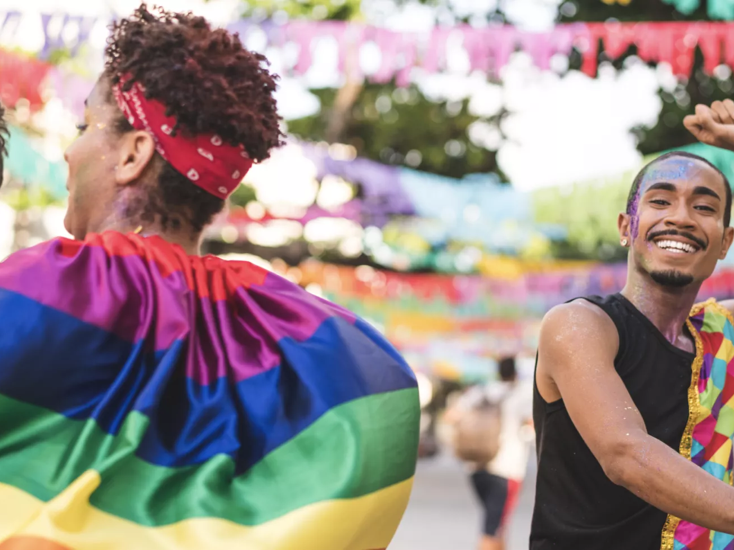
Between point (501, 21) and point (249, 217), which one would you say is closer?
point (249, 217)

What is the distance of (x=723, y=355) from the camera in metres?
3.07

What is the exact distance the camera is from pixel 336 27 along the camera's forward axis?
10004mm

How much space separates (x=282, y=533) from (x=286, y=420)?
0.74 ft

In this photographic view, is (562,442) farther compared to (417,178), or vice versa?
(417,178)

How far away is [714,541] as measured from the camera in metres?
2.81

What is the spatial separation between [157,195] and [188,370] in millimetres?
445

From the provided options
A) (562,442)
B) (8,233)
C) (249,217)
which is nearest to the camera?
(562,442)

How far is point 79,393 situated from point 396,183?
1233 cm

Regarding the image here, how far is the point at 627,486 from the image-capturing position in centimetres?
245

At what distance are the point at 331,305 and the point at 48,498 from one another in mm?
685

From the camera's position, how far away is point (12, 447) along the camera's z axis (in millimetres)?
1896

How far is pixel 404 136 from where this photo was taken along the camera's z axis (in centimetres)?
2212

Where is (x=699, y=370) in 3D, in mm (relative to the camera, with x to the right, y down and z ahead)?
(905, 261, 2967)

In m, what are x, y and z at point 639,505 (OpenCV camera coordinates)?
(0.69, 0.59, 2.79)

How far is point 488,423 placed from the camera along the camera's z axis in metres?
7.21

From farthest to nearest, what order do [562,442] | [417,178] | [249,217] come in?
[249,217]
[417,178]
[562,442]

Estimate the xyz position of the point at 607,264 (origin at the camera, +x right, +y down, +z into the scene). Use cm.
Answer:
(444, -20, 2019)

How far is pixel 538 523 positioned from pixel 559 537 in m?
0.10

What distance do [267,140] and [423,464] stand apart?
90.0 ft

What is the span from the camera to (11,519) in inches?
72.2

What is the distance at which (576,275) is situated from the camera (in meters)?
18.8

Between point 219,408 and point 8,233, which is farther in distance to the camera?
point 8,233
